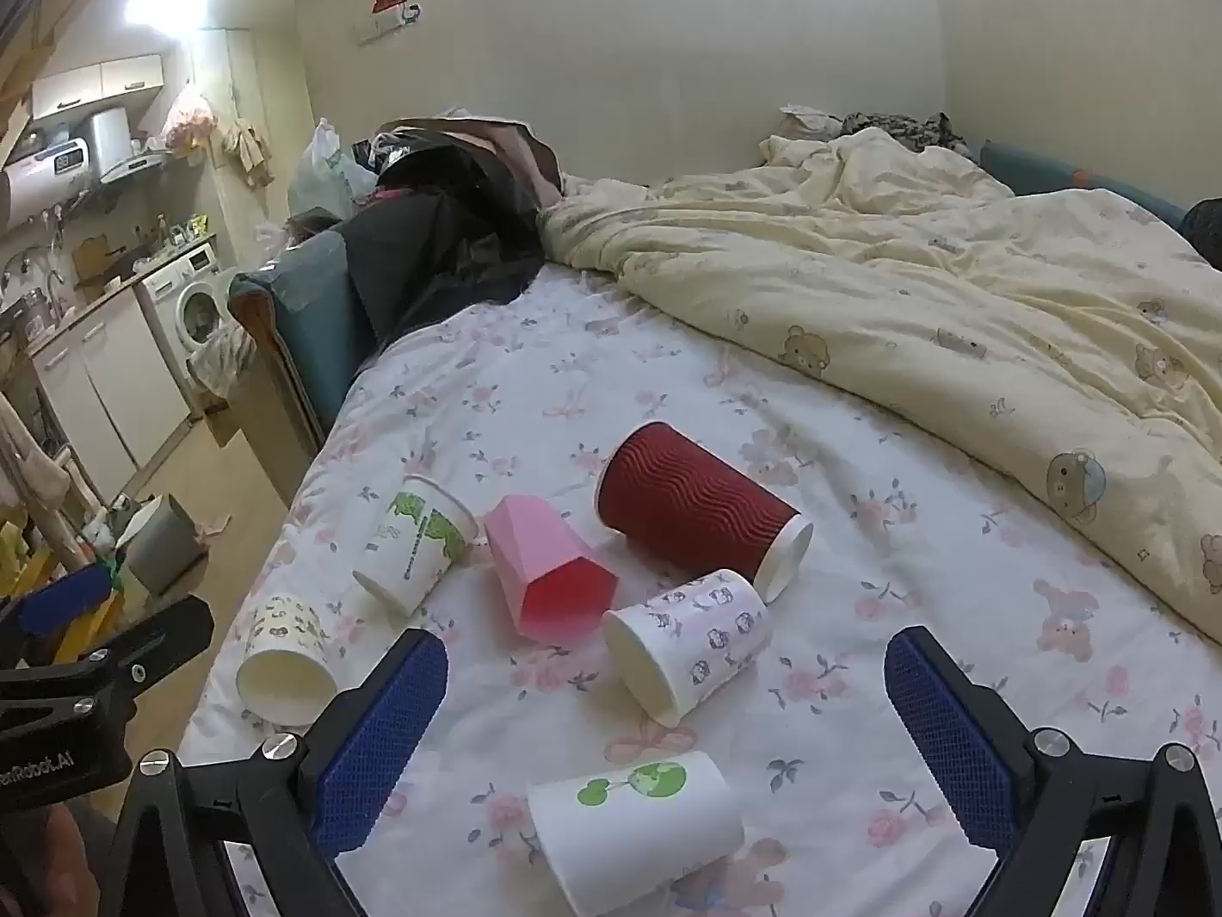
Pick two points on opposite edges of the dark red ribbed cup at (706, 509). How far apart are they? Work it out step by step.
Real size ≈ 7.3 cm
Edges: (670, 565), (733, 468)
Size in pixels = sqrt((733 - 670)^2 + (565 - 468)^2) = 116 px
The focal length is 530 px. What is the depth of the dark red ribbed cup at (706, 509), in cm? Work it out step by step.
Distance from the camera = focal length * real size / size in pixels = 530 * 7.3 / 116 = 33.4 cm
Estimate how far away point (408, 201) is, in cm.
75.1
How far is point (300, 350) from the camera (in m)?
0.489
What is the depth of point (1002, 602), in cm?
28.4
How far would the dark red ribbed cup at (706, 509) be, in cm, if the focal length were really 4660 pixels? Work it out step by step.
Distance from the camera = focal length * real size / size in pixels = 4660 * 7.3 / 116 = 293.3 cm
